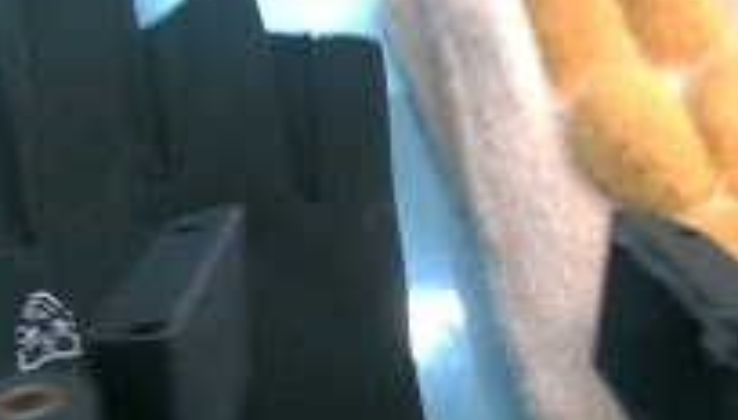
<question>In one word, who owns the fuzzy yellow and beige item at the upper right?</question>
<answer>Unknown</answer>
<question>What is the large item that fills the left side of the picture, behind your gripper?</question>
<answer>A black glove</answer>
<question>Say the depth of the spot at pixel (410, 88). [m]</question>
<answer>0.171 meters</answer>
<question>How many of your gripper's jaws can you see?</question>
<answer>Two</answer>
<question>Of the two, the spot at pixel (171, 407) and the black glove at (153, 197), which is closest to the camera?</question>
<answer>the spot at pixel (171, 407)</answer>
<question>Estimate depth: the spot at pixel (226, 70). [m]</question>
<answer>0.150 meters</answer>
